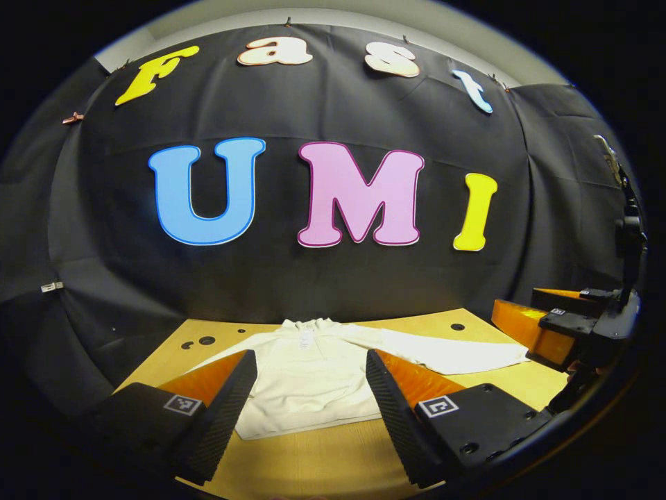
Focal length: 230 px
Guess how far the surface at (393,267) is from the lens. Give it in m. About 0.647 m.
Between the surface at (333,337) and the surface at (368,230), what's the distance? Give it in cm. About 37.0 cm.
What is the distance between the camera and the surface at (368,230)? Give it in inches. The surface at (368,230) sits about 23.2 in away.
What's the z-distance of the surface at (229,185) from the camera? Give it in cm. About 49.0 cm from the camera.
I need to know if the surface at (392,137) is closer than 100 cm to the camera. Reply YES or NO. YES
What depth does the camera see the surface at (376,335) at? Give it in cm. It's about 62.7 cm away.
